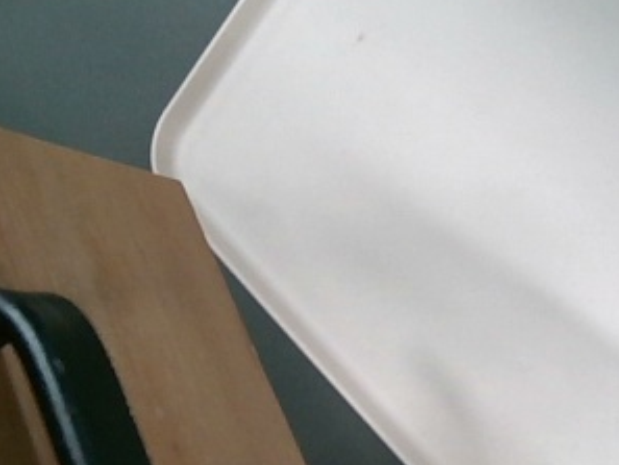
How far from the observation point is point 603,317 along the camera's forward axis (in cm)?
34.3

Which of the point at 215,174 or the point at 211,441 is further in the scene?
the point at 215,174

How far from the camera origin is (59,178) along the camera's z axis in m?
0.232

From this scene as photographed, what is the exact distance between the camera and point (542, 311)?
1.176 ft

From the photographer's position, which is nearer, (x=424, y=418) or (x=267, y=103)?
(x=424, y=418)

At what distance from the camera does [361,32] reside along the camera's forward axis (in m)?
0.425

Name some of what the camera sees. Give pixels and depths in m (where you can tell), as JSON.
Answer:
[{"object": "thin black wire handle", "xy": [94, 441]}, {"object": "cream tray", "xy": [613, 234], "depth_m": 0.344}]

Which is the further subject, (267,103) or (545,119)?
(267,103)

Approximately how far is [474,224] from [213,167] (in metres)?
0.160

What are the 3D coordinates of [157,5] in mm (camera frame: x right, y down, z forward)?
(-86, -133, 502)

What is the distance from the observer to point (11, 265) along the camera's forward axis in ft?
0.656

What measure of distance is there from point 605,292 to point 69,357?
0.882 feet

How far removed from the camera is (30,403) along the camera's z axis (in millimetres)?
174

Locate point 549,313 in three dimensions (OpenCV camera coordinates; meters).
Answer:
(0.110, 0.037, 0.357)

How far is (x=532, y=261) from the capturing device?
36.3cm

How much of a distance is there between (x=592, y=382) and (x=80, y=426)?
10.67 inches

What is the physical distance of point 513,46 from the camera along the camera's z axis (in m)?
0.379
